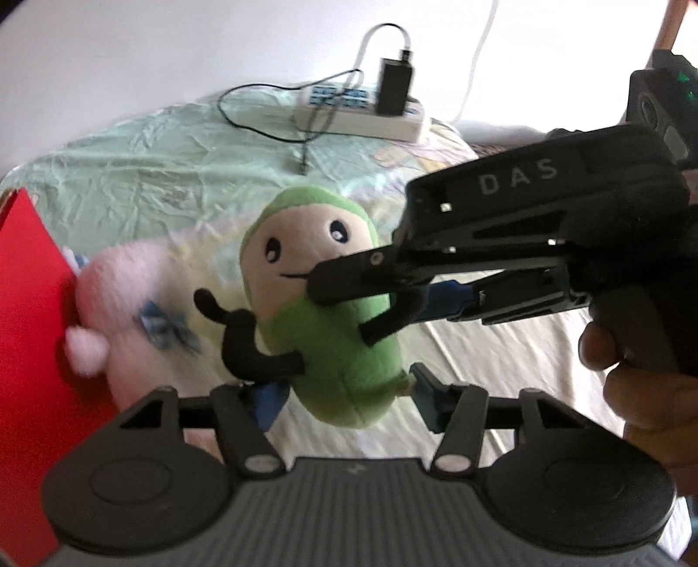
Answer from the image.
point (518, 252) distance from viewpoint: 9 centimeters
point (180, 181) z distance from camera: 28 centimeters
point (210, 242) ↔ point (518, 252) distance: 23 centimeters
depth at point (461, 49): 47 centimeters
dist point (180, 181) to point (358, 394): 28 centimeters
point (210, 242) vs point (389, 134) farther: Point (389, 134)
